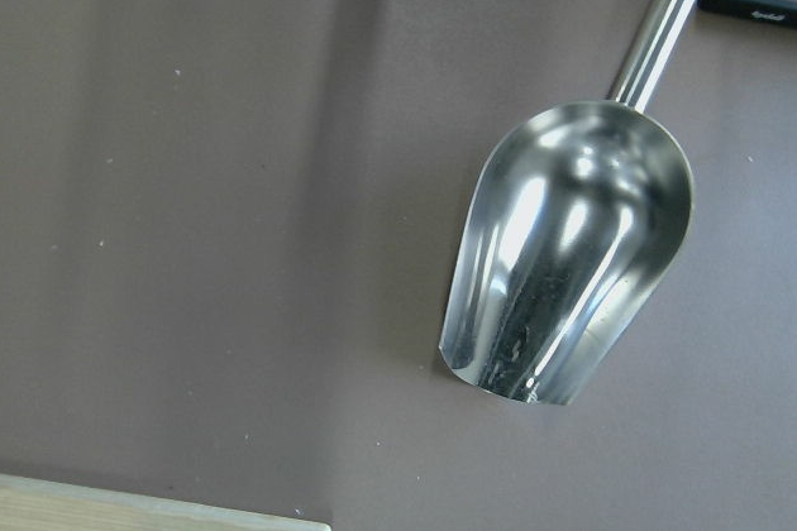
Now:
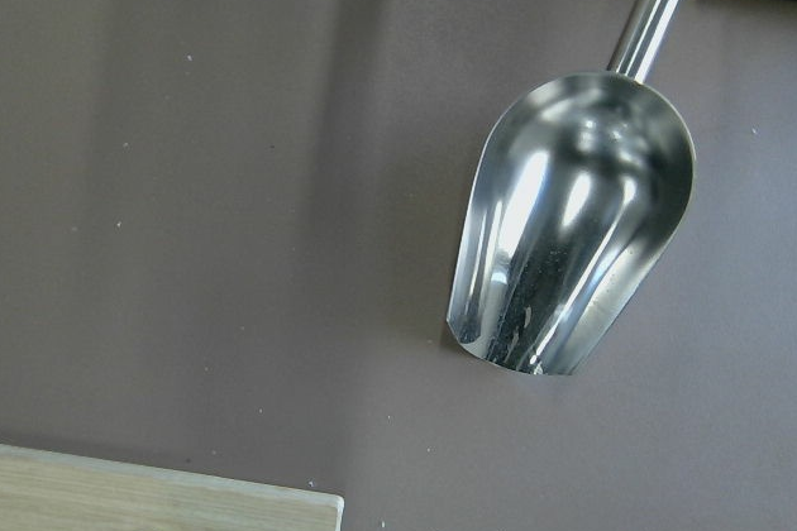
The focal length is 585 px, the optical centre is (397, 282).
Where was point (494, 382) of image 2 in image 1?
[485, 409]
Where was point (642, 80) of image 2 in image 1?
[641, 110]
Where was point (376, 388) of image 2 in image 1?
[366, 414]
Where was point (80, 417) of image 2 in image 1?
[58, 441]
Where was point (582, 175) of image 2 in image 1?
[579, 201]
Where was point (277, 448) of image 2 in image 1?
[263, 474]
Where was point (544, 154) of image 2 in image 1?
[541, 180]
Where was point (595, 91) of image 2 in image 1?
[594, 119]
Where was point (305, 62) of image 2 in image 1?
[298, 78]
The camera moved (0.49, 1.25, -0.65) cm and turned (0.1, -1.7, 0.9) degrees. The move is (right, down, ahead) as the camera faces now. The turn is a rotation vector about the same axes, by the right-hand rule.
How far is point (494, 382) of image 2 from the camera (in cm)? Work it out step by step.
Match in image 1: (485, 409)
Lens distortion: small
With the camera's turn undone = (485, 409) rotated by (-0.1, 1.7, -0.9) degrees = (505, 409)
Disparity in y = 409 - 382 = 27 px
Pixels from centre = 409 - 282 = 127 px
Depth = (focal length * move down - pixels from centre * move ahead) / disparity = (585 * 1.25 - 127 * (-0.65)) / 27 = (731.25 - (-82.55)) / 27 = 813.8 / 27 = 30.1 cm
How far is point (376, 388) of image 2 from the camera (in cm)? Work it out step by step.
Match in image 1: (366, 414)
Lens distortion: small
With the camera's turn undone = (366, 414) rotated by (-0.1, 1.7, -0.9) degrees = (385, 415)
Disparity in y = 415 - 388 = 27 px
Pixels from centre = 415 - 282 = 133 px
Depth = (focal length * move down - pixels from centre * move ahead) / disparity = (585 * 1.25 - 133 * (-0.65)) / 27 = (731.25 - (-86.45)) / 27 = 817.7 / 27 = 30.3 cm
